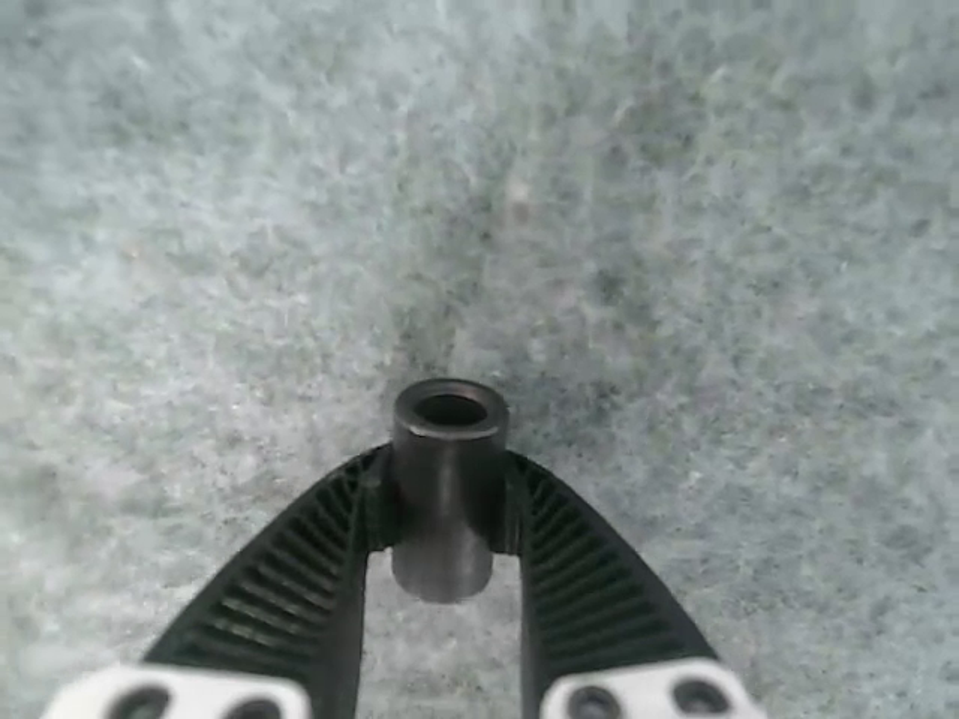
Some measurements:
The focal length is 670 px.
the sleeve grip opening:
19 millimetres
the sleeve measured length:
39 millimetres
